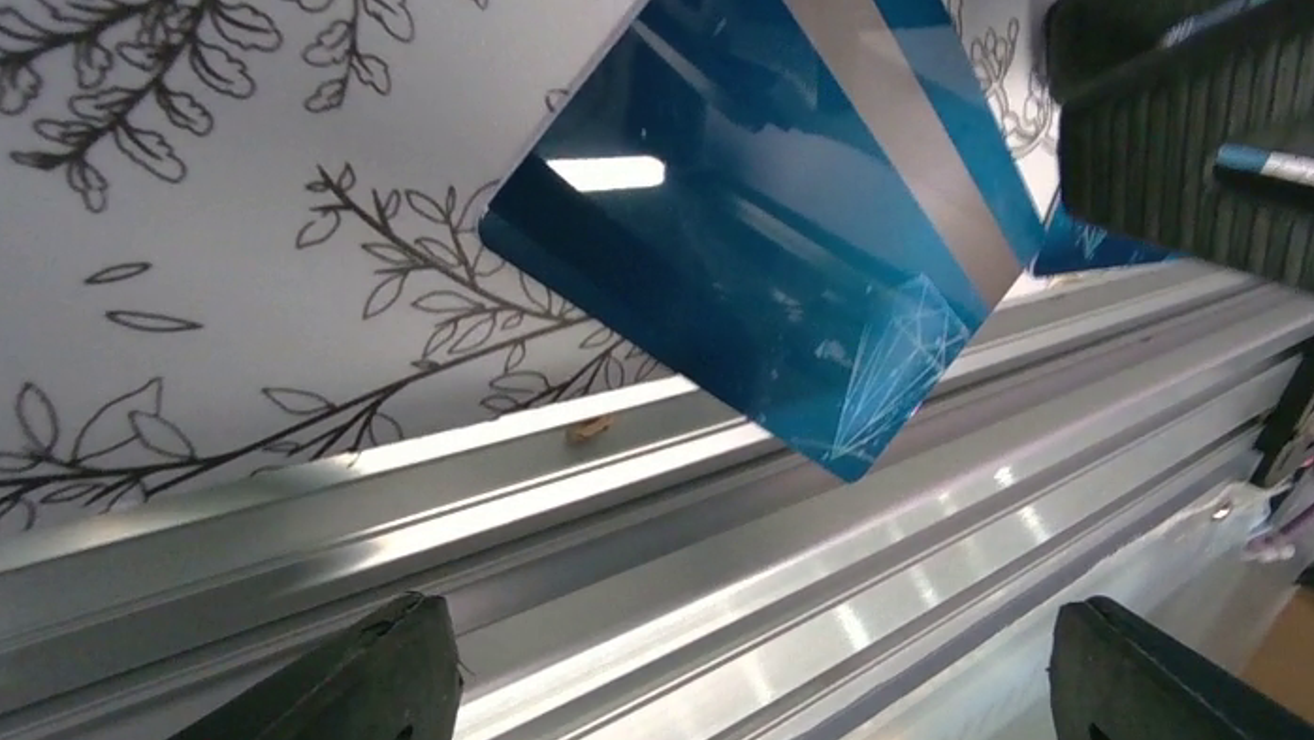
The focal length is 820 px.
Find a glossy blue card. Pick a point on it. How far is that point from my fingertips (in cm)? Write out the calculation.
Where the fingertips would meet: at (757, 639), depth ≈ 9.5 cm
Glossy blue card: at (706, 206), depth ≈ 8.9 cm
Forward = object depth - fingertip depth = 8.9 - 9.5 = -0.6 cm
Right of the fingertips ≈ -0.6 cm
Down from the fingertips ≈ -4.9 cm
Total distance = √(forward² + right² + down²) = √((-0.6)² + (-0.6)² + (-4.9)²) = 5.0 cm
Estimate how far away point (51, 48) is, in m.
0.050
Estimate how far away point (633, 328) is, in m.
0.091
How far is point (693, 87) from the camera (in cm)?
8.1
